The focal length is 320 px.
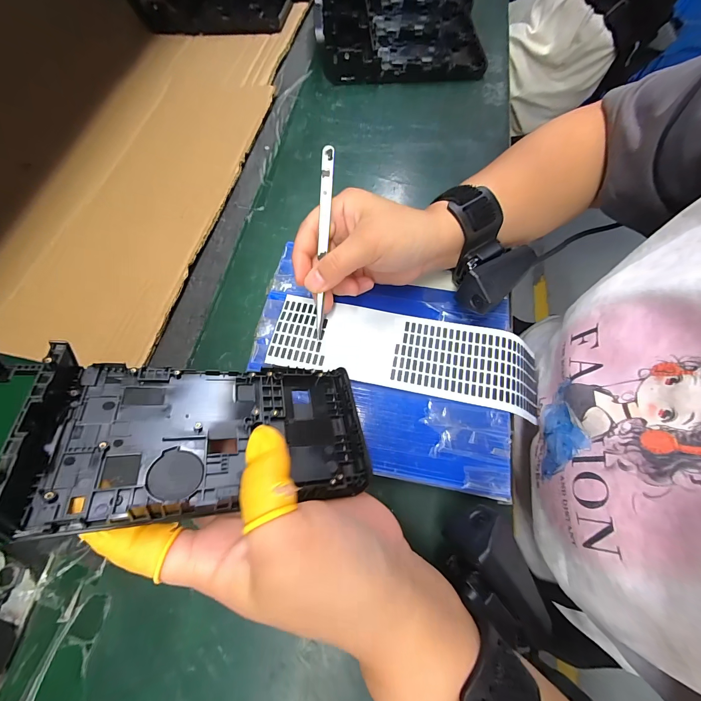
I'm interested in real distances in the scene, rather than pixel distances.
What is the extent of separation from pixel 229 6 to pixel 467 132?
411 millimetres

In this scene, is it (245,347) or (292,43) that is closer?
(245,347)

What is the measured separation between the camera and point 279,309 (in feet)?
0.894

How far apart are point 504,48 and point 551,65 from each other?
17.33 inches

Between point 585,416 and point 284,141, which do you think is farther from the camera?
point 284,141

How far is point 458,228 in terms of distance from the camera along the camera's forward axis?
0.235m

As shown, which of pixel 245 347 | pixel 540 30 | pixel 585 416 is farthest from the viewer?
pixel 540 30

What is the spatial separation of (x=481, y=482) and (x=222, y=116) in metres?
0.477

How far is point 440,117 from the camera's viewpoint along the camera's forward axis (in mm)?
386

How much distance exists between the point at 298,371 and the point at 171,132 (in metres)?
0.368

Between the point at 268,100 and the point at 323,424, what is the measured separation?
1.324ft

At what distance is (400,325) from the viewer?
0.870 feet

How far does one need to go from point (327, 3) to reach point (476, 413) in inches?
23.37

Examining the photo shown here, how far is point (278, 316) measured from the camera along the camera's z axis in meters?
0.270

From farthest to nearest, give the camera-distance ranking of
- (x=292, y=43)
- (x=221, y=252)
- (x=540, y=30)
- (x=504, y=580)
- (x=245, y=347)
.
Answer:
(x=540, y=30) > (x=292, y=43) > (x=221, y=252) > (x=245, y=347) > (x=504, y=580)

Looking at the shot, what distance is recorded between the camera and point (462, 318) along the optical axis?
0.890 ft

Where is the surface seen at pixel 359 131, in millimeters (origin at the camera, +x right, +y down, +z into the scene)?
(11, -256, 370)

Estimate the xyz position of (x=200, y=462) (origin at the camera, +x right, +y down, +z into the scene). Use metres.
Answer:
(-0.070, 0.052, 0.148)

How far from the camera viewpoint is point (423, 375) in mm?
248

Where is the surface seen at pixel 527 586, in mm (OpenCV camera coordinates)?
(166, 221, 297)

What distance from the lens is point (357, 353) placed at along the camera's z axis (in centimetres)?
25.6

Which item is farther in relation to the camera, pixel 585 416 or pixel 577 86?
pixel 577 86

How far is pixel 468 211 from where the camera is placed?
233 mm
